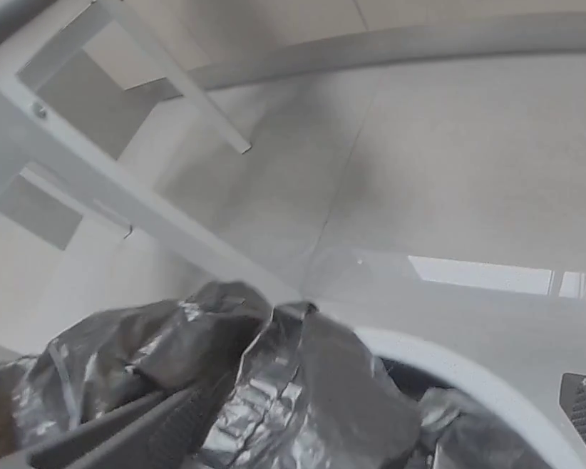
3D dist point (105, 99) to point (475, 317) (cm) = 108
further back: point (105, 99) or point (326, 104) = point (105, 99)
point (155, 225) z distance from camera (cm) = 33
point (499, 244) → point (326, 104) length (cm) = 44
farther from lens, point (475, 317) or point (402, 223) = point (402, 223)
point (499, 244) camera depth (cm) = 39
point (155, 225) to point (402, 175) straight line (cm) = 34
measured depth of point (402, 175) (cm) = 51
